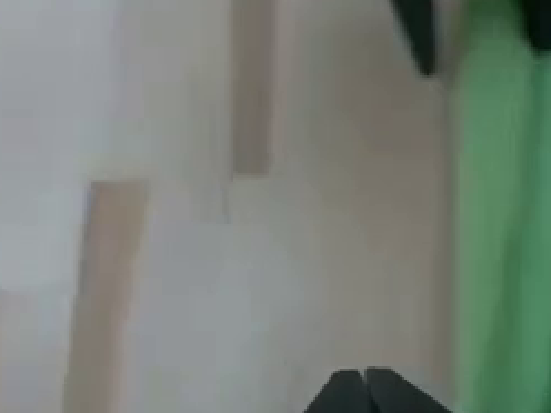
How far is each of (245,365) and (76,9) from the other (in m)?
0.10

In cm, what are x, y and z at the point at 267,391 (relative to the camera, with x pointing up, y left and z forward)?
(-3.9, 0.2, 14.8)

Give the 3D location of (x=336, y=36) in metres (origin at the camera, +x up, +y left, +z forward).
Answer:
(0.040, -0.015, 0.175)

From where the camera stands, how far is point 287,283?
15.6cm

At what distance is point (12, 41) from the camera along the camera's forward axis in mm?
191

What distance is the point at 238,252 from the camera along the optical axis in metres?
0.16

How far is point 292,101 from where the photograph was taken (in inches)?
6.73

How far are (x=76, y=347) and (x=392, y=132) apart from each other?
0.09 m

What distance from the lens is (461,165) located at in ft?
0.52

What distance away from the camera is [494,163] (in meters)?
0.16

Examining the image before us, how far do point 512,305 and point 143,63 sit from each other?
0.10m

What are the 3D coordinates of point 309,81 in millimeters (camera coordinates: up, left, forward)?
(29, -8, 172)

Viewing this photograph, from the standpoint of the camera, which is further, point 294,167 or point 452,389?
point 294,167

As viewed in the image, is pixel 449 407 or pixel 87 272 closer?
pixel 449 407

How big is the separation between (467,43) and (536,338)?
0.07 metres

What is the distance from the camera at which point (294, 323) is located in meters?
0.15

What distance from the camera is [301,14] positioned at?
17.9cm

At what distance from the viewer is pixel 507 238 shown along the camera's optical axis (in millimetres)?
150

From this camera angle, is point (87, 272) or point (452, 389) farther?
point (87, 272)

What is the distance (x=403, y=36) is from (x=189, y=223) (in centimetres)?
6.2

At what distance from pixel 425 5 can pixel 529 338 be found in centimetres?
7.0
